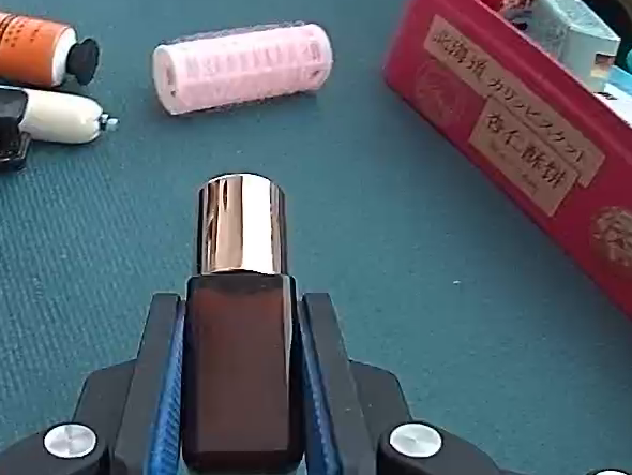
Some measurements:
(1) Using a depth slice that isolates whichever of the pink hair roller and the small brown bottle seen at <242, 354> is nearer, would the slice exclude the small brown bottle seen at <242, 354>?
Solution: no
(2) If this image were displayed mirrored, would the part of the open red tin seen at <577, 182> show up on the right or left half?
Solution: left
